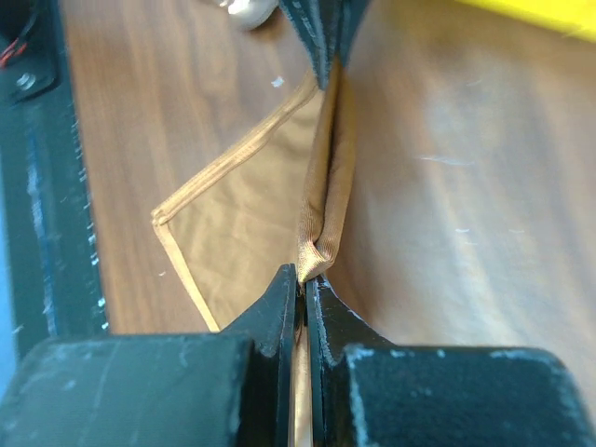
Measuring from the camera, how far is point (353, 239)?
11.91 inches

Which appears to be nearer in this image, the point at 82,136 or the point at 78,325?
the point at 78,325

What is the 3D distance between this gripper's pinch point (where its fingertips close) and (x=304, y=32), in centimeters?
18.5

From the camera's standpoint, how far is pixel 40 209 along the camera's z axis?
39.2 centimetres

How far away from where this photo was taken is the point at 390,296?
0.289 meters

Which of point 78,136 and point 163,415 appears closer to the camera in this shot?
point 163,415

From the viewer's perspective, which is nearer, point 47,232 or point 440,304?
point 440,304

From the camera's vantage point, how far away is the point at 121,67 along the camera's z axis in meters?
0.393

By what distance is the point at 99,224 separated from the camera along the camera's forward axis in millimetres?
375

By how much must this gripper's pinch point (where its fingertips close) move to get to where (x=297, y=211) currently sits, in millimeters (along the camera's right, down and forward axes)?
(-5, -33, 168)

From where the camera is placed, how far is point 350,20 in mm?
232

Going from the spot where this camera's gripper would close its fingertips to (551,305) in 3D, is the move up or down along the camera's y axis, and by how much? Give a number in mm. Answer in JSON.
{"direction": "down", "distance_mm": 37}

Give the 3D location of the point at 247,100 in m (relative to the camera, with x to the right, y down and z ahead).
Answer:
(-0.055, -0.122, 0.346)

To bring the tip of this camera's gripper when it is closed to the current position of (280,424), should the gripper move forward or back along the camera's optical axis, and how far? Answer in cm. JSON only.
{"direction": "back", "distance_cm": 8.3}

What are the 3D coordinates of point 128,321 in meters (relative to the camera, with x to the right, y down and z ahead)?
(-0.171, 0.089, 0.351)

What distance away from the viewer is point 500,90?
286 mm

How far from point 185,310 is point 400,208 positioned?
0.212m

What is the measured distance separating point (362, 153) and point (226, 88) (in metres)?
0.150

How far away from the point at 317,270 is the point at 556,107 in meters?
0.257

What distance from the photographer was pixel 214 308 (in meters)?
0.329

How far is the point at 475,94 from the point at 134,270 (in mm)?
344

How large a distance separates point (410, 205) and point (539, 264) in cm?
10.2

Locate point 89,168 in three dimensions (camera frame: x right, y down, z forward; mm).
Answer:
(-230, -65, 388)

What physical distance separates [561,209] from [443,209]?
8.1cm

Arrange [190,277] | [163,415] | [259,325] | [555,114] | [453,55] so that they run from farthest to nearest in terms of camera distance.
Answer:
[190,277], [453,55], [555,114], [259,325], [163,415]

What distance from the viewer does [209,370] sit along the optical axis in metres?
0.032

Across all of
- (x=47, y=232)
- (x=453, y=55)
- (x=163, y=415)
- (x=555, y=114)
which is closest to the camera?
(x=163, y=415)
